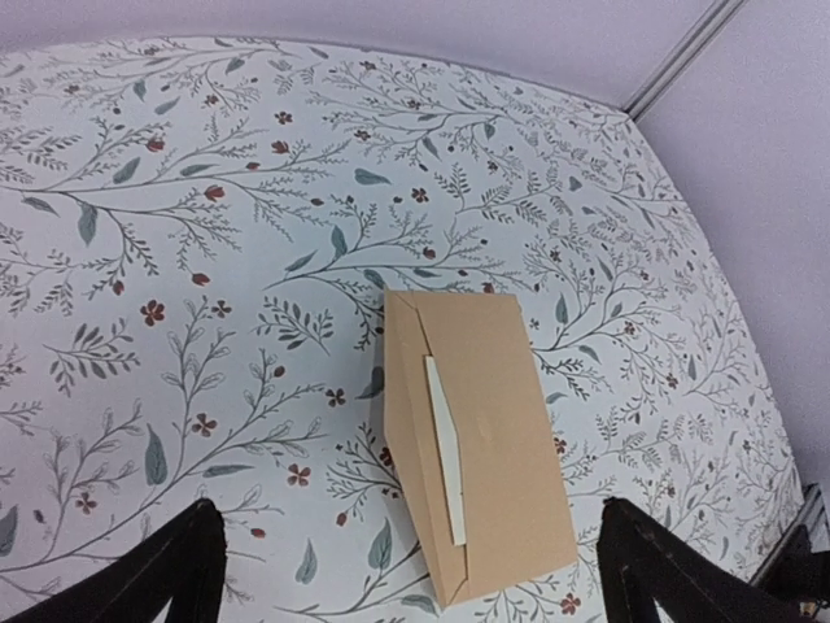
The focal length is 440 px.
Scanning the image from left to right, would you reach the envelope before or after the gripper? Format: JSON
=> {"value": "after"}
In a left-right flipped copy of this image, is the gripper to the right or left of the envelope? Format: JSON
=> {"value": "right"}
